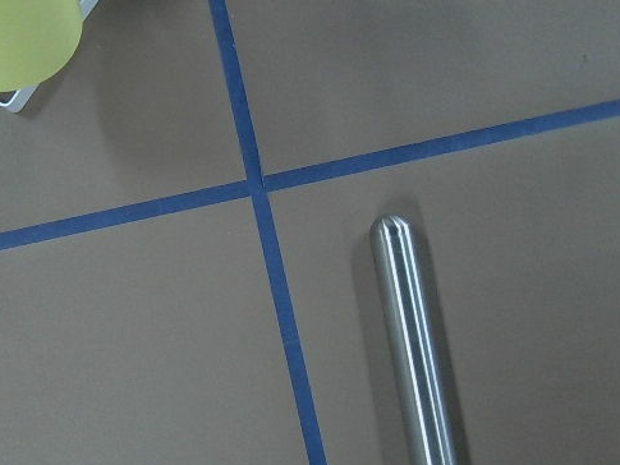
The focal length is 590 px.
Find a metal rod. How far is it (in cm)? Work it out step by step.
Location: (430, 442)
Edge pixels: (398, 385), (439, 377)
Apparent span = √((439 − 398)² + (385 − 377)²) = 42 px
Actual span ≈ 2.3 cm
Depth = focal length × actual span / apparent span = 590 × 2.3 / 42 = 32.3 cm
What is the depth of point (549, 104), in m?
0.35
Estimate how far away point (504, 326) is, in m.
0.35
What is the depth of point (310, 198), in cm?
34.7
